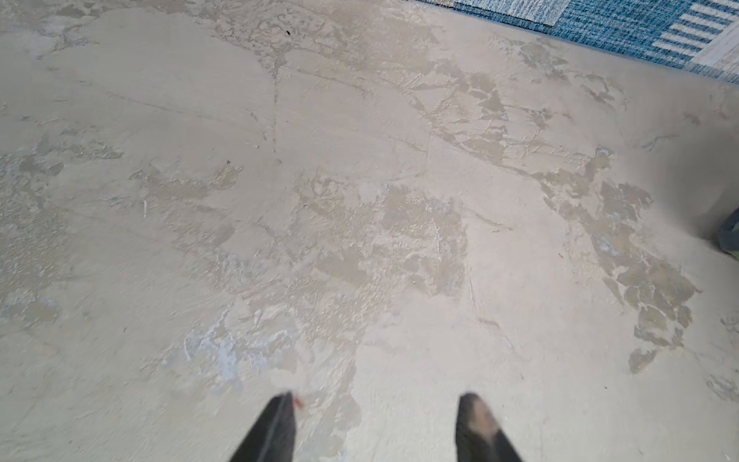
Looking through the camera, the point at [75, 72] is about 0.30 m away.
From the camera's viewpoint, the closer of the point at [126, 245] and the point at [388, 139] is the point at [126, 245].
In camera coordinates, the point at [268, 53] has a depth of 0.35 m.
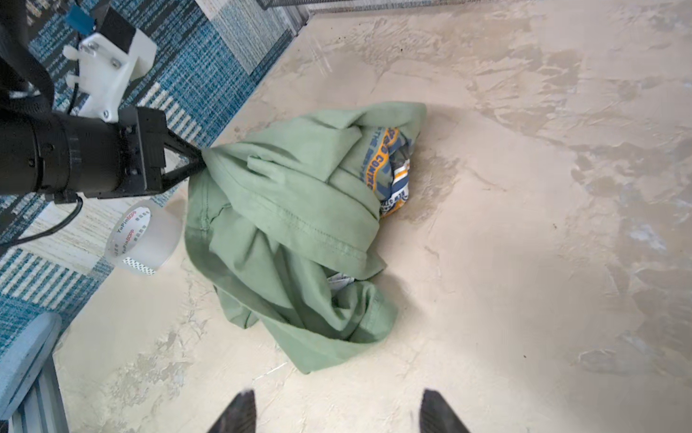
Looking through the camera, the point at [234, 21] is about 0.61 m away.
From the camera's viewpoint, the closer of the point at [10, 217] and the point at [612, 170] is the point at [612, 170].
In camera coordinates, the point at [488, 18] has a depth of 0.41 m.
